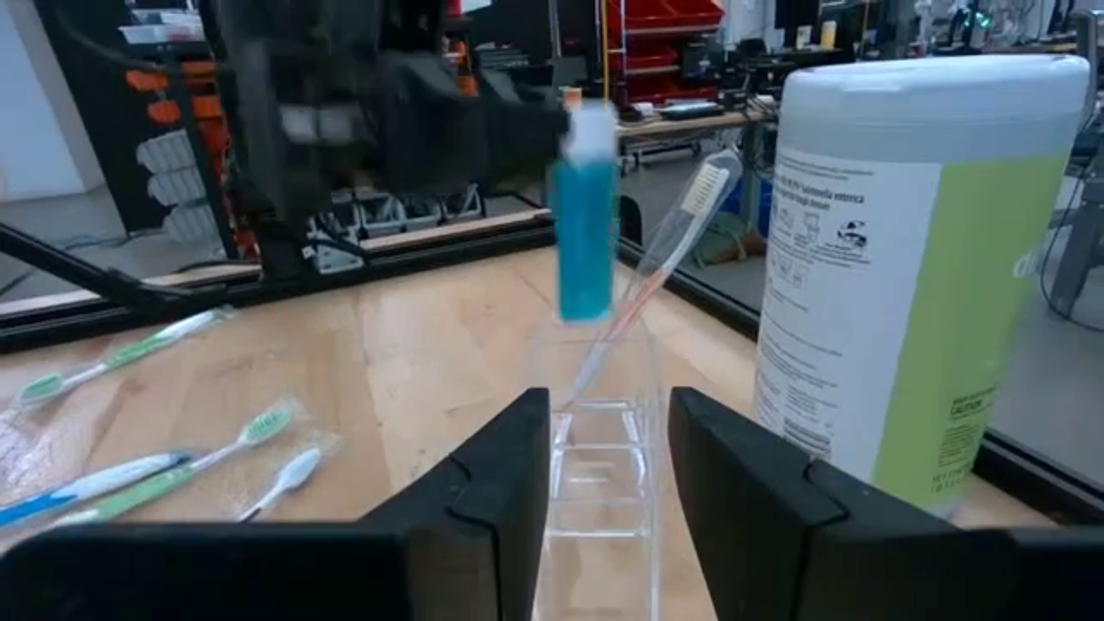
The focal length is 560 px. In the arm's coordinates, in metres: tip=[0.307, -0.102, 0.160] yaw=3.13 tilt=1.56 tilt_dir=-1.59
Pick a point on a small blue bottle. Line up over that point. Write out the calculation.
Small blue bottle: pixel (583, 171)
Going straight down, the gripper lands: below the image
Offset right in the image: about 0.004 m
Offset up in the image: about 0.143 m
Image right, in the arm's axes = (cos(yaw), sin(yaw)) = (cos(3.13), sin(3.13)) = (-1.000, 0.012)
Image up, in the arm's axes = (-sin(yaw), cos(yaw)) = (-0.012, -1.000)
Move = offset right * image right + offset up * image up = 0.004 * (-1.000, 0.012) + 0.143 * (-0.012, -1.000) = (-0.006, -0.143) m
New position = tip + move = (0.307, -0.102) + (-0.006, -0.143) = (0.301, -0.245) m
Length of the move = sqrt((-0.006)^2 + (-0.143)^2) = 0.143 m
Already lined up (within 0.02 m)? 0.143 >= 0.02, so no
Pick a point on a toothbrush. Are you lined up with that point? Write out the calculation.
Toothbrush: pixel (294, 475)
Going straight down, the gripper lands: below the image
Offset right in the image: about -0.180 m
Offset up in the image: about 0.185 m
Image right, in the arm's axes = (cos(yaw), sin(yaw)) = (cos(3.13), sin(3.13)) = (-1.000, 0.012)
Image up, in the arm's axes = (-sin(yaw), cos(yaw)) = (-0.012, -1.000)
Move = offset right * image right + offset up * image up = -0.180 * (-1.000, 0.012) + 0.185 * (-0.012, -1.000) = (0.178, -0.187) m
New position = tip + move = (0.307, -0.102) + (0.178, -0.187) = (0.485, -0.289) m
Length of the move = sqrt(0.178^2 + (-0.187)^2) = 0.258 m
Lined up (within 0.02 m)? 0.258 >= 0.02, so no
